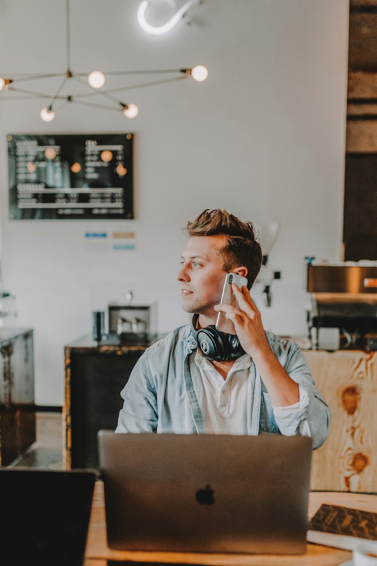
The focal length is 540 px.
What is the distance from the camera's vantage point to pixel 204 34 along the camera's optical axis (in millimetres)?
4310

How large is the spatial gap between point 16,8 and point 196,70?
1.79 metres

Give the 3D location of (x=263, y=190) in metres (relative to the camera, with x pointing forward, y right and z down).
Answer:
(4.29, 0.59, -0.73)

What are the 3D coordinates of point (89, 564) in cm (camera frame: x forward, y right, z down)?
(98, -19, 53)

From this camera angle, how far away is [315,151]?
4240 mm

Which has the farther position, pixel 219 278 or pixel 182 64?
pixel 182 64

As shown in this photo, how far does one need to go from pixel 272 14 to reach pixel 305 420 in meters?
3.73

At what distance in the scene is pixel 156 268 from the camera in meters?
4.42

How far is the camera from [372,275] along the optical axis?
3.08 metres

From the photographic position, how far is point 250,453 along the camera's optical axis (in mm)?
911

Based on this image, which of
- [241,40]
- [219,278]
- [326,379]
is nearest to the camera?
[219,278]

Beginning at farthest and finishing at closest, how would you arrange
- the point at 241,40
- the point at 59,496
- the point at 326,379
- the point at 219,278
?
the point at 241,40 > the point at 326,379 > the point at 219,278 > the point at 59,496

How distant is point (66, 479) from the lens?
93cm

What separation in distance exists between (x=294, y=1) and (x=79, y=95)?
1.80 m

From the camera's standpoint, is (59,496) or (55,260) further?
(55,260)

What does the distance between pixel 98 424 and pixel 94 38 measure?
9.96 ft

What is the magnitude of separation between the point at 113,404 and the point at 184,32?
2.94m

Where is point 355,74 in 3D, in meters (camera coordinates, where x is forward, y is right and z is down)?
(4.78, 1.45, -1.79)

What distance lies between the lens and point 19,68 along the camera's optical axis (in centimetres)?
446

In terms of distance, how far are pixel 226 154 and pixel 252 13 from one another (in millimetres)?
1063

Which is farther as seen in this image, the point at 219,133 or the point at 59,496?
the point at 219,133

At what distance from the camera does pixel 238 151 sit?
4.31 meters

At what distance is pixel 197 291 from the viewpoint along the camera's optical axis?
166cm
